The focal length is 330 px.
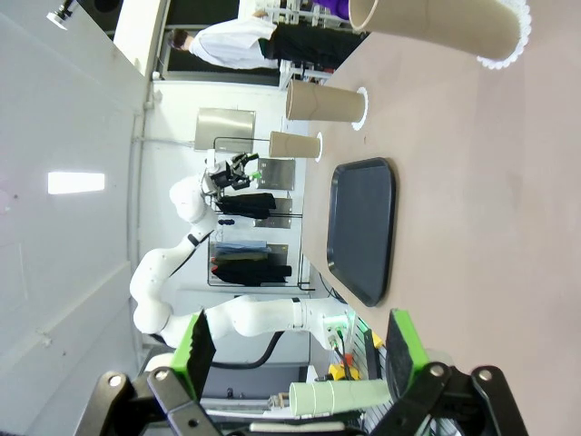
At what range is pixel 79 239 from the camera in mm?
2602

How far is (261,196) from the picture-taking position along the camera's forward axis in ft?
13.599

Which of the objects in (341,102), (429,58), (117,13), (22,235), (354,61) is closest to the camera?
(429,58)

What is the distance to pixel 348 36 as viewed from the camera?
7.385 ft

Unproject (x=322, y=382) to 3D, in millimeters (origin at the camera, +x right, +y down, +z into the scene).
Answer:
(68, 386, 752)

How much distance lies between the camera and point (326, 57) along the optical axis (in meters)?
2.321

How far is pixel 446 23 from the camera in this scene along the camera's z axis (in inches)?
8.60

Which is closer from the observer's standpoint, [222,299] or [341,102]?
[341,102]

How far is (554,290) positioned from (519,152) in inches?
5.12

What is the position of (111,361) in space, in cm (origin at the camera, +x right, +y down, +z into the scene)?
(-210.1, 154.3, 314.0)

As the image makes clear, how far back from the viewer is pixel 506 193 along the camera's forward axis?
0.275 metres

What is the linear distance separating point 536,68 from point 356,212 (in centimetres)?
47.9

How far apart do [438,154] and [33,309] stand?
2639 mm

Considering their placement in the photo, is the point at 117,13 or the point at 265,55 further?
the point at 117,13

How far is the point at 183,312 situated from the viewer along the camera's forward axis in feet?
14.291

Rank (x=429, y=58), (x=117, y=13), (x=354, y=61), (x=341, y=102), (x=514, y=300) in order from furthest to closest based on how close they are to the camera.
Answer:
(x=117, y=13) → (x=354, y=61) → (x=341, y=102) → (x=429, y=58) → (x=514, y=300)

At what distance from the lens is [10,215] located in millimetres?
1587

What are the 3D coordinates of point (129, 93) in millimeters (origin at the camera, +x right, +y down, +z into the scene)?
(-2045, -1650, 3483)

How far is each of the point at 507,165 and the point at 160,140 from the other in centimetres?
449.6

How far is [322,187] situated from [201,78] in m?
4.026

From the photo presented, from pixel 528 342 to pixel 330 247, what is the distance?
618 millimetres

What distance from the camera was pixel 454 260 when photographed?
1.168 feet
